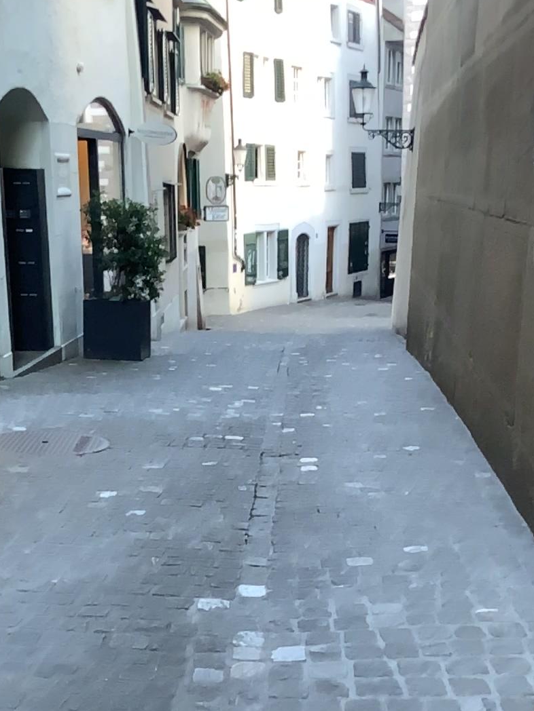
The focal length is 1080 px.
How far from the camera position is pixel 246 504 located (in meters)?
4.73

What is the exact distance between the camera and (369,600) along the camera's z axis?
3.49m

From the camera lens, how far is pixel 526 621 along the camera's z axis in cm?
326

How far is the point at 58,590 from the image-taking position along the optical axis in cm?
353

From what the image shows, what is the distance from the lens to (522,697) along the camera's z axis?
273 cm

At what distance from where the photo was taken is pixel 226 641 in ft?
10.4
